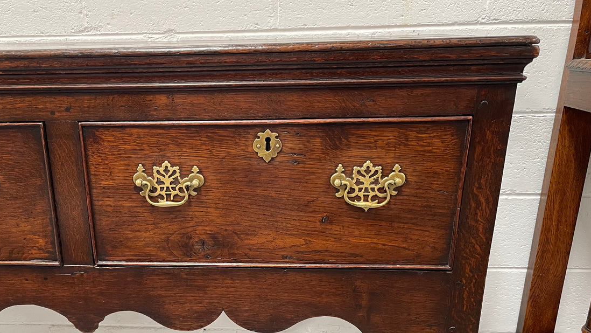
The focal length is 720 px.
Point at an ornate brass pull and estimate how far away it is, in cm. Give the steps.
Position in the image: (367, 185)
Endpoints: (331, 185), (404, 182)
Apparent size = √((404 - 331)² + (185 - 182)²) = 73 px
Physical size ≈ 10.2 cm
Depth = focal length · physical size / apparent size = 720 · 10.2 / 73 = 100.6 cm
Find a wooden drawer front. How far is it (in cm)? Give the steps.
Position in the image: (277, 191)
Endpoints: (90, 194), (457, 191)
Apparent size = √((457 - 90)² + (194 - 191)²) = 367 px
Physical size ≈ 52.9 cm
Depth = focal length · physical size / apparent size = 720 · 52.9 / 367 = 103.8 cm
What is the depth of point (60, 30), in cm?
151.3
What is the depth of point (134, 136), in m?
1.033
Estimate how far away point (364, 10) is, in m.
1.449
